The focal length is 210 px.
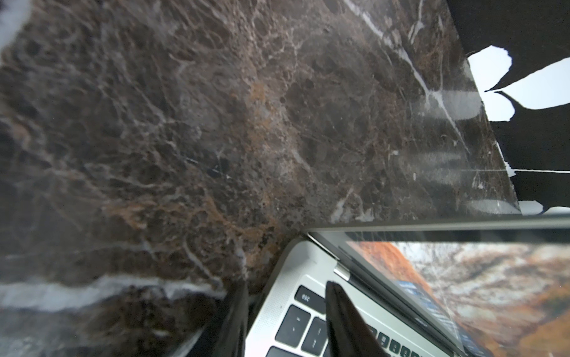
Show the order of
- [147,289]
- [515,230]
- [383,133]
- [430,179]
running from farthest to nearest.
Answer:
[430,179] > [383,133] > [147,289] > [515,230]

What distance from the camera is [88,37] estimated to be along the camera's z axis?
2.61 inches

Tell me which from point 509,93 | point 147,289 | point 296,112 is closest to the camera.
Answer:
point 147,289

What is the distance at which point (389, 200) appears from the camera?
16.8 centimetres

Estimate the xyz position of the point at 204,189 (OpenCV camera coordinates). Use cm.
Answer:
(-3.4, 0.4, 8.8)

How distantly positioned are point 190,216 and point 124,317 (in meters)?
0.038

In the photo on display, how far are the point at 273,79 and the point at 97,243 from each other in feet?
0.306

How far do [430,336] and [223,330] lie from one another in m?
0.218

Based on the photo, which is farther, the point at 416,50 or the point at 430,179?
the point at 430,179

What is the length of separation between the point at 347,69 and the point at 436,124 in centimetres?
13.7

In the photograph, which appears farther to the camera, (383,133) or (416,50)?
(416,50)

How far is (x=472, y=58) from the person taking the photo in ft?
0.908

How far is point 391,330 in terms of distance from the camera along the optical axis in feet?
0.527

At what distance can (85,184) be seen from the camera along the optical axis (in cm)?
6.8

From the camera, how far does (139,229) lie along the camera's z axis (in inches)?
3.01

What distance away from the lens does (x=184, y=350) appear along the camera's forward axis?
8.7cm

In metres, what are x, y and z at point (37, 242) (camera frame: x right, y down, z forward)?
(-0.073, 0.018, 0.063)

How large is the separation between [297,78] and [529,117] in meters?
0.423

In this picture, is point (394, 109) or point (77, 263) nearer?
point (77, 263)

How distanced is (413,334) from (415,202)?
0.103m

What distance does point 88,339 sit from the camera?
70 mm

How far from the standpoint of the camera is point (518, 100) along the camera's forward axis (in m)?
0.304

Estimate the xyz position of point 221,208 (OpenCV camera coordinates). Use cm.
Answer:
(-2.8, 1.2, 9.3)
